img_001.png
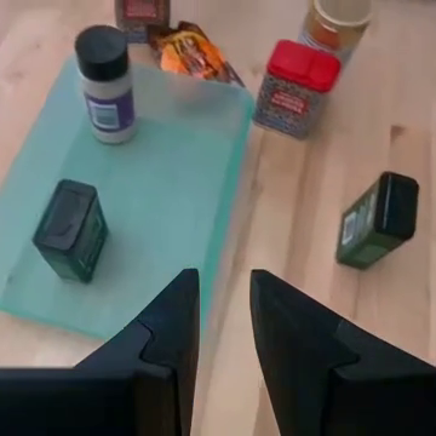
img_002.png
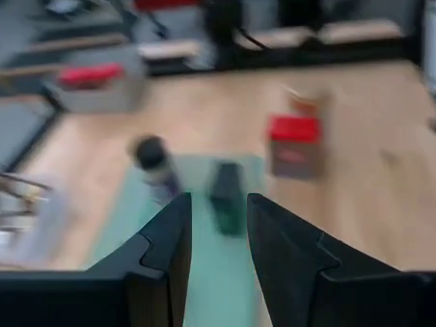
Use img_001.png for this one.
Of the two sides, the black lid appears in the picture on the left.
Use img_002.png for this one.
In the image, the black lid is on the left.
